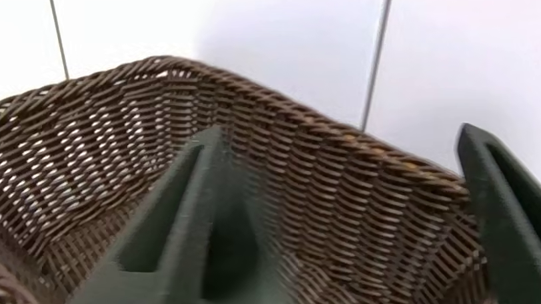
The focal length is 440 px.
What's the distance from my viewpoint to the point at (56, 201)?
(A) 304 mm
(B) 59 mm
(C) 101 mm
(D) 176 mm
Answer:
A
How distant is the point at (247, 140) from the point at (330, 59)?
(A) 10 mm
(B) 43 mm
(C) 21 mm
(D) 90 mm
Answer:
D
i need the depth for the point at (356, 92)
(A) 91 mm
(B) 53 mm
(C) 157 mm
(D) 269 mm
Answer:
D
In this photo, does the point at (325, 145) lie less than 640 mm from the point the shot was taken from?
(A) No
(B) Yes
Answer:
B
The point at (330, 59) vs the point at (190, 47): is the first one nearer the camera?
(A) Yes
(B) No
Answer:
A
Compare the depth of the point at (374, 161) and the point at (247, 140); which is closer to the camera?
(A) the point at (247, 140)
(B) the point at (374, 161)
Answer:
B
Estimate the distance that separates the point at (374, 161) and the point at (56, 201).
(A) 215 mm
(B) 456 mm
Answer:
A
